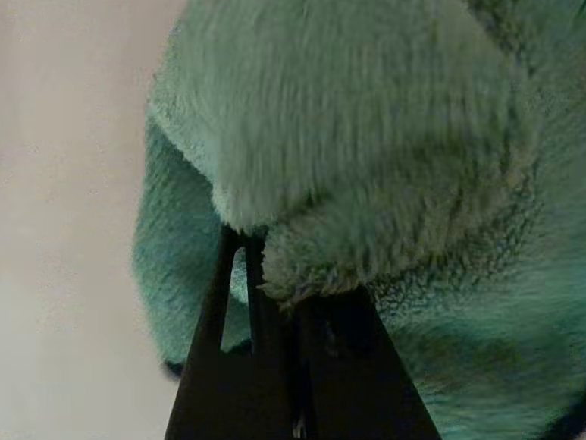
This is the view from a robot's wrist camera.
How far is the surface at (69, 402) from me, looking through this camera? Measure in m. 0.155 meters
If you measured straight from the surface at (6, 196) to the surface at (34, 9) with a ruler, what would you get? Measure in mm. 55 millimeters
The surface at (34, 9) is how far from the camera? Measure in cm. 13.1 centimeters
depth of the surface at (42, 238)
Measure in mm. 143 millimeters
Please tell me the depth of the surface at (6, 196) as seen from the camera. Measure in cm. 14.0 centimeters
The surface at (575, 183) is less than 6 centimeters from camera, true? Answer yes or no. no
